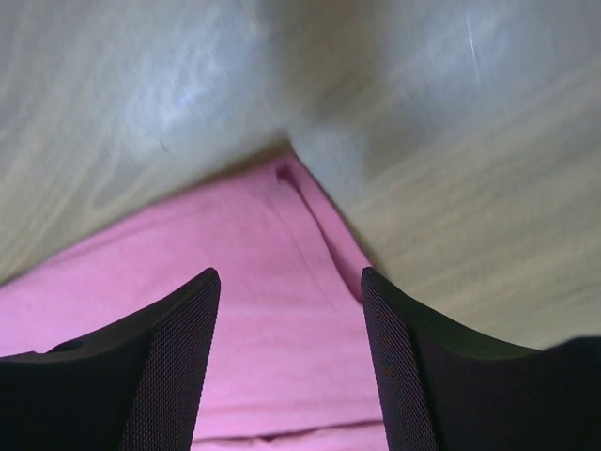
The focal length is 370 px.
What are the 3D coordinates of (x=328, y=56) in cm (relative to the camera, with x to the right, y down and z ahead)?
(0.9, -6.4, 13.9)

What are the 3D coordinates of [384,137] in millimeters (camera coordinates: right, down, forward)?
(35, -38, 157)

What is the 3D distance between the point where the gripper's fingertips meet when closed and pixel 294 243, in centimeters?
5.3

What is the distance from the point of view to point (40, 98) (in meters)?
0.159

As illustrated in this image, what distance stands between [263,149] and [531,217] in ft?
0.434

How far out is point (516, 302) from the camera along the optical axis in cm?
21.5

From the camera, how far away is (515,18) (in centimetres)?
12.5

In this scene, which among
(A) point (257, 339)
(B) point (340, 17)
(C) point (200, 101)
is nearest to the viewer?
(B) point (340, 17)

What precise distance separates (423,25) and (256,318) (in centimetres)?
19.1

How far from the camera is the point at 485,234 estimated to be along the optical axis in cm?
18.6

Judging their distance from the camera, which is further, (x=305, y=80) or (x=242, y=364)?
(x=242, y=364)

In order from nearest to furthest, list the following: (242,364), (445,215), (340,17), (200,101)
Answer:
(340,17) < (200,101) < (445,215) < (242,364)

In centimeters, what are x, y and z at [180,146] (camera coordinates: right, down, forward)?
(-5.6, -3.7, 16.8)

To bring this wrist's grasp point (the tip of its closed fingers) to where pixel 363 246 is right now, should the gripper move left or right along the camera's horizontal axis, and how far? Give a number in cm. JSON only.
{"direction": "right", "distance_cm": 3.9}

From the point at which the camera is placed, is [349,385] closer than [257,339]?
No

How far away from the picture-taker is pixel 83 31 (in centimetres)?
14.0

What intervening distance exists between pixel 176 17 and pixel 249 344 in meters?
0.209

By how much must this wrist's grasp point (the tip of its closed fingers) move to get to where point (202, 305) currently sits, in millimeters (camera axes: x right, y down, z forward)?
(-29, 7, -23)

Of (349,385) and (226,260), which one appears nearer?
(226,260)

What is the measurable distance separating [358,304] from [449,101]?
0.131 m

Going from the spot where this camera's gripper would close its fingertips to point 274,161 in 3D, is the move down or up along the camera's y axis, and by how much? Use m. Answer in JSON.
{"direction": "up", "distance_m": 0.050}

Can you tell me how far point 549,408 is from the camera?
1.66 inches

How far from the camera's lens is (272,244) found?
0.202 meters

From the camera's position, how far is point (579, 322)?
0.730 feet

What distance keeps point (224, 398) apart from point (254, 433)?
76 millimetres

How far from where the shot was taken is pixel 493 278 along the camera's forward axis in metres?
0.204

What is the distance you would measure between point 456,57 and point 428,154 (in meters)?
0.040
